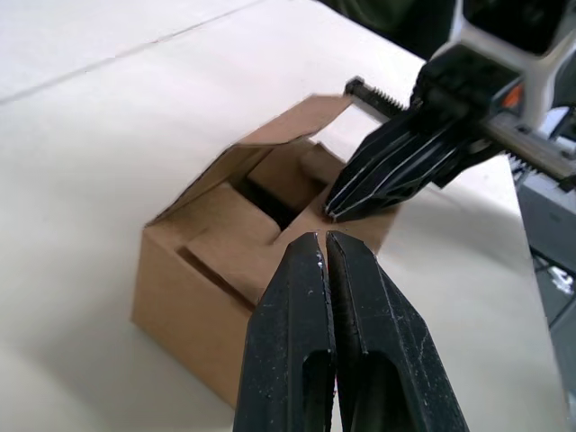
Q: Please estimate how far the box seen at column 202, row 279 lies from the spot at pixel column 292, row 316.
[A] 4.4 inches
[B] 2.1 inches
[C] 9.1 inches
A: B
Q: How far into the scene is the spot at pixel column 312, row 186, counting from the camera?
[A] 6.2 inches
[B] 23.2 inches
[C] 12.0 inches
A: A
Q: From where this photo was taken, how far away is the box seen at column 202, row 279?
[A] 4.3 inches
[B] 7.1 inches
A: A
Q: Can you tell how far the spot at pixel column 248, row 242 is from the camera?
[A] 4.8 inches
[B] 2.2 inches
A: A
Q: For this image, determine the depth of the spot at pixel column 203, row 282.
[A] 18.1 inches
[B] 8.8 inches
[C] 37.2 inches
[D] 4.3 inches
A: D
